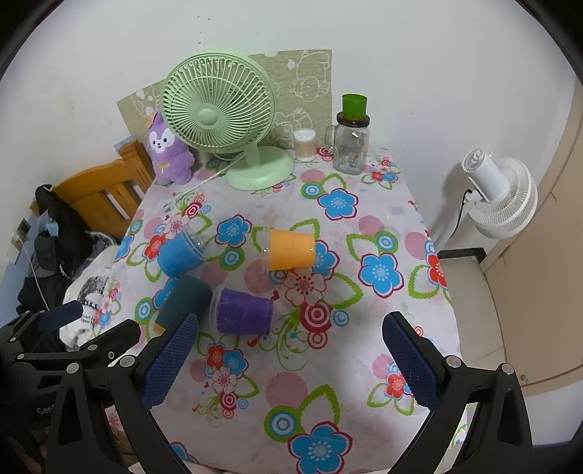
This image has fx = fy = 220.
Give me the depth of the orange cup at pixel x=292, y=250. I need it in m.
Depth: 0.333 m.
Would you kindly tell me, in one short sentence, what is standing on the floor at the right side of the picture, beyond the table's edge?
It is a white fan.
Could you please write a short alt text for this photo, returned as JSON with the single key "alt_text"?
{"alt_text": "A robot gripper reaches over a table with a floral tablecloth holding several colourful objects, a fan, a plush toy and a glass jar."}
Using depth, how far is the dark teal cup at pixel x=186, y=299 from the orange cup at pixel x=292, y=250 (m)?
Roughly 0.177 m in a straight line.
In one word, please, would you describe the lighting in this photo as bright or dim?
Bright
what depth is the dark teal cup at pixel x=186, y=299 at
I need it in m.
Its depth is about 0.306 m.
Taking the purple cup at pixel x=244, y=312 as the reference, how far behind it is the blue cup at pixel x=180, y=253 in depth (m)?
I'd say 0.070 m.
